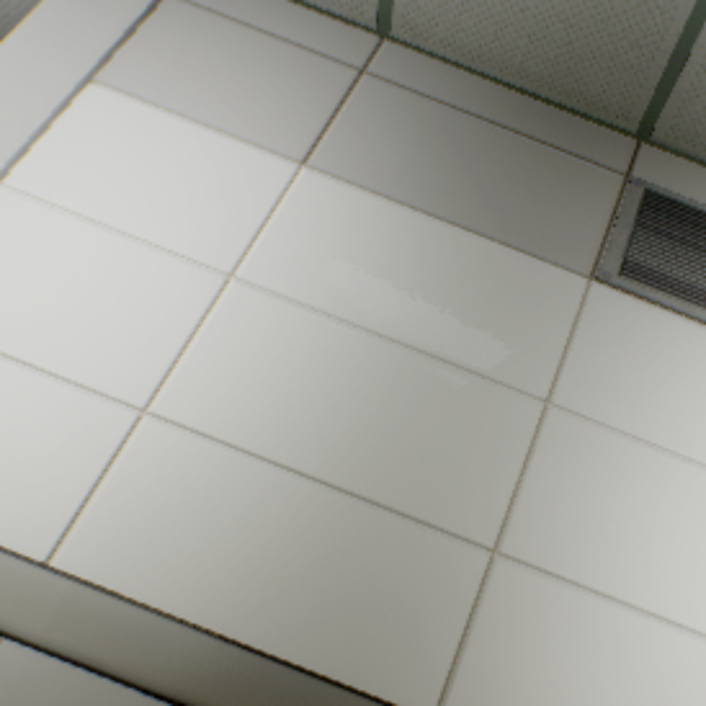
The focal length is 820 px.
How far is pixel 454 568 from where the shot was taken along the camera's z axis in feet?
6.84

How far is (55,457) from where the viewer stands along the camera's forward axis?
220 centimetres

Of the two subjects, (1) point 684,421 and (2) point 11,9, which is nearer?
(1) point 684,421

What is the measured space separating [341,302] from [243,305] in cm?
28

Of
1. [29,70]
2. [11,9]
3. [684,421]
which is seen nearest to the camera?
[684,421]

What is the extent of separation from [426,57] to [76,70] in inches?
46.3

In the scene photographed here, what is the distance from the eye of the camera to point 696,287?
262 cm

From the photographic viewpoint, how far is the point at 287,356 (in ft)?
7.89

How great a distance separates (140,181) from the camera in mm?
2712

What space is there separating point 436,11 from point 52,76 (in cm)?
126

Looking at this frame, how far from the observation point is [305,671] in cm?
188

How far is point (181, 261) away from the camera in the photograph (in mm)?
2560

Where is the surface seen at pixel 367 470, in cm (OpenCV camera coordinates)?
(5, 33, 223)

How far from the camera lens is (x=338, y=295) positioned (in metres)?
2.53

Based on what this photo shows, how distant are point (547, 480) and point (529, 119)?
141 centimetres

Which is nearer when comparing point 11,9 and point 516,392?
point 516,392

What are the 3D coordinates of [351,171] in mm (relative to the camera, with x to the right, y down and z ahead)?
(14, -577, 2798)

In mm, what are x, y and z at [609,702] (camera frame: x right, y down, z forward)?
(640, 874, 1912)

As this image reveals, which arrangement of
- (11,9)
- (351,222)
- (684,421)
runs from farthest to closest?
(11,9) → (351,222) → (684,421)

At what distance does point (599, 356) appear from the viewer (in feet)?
8.09

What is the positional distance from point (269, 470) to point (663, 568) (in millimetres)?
1098

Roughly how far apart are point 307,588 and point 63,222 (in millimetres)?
1323

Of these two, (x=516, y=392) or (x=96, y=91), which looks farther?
(x=96, y=91)
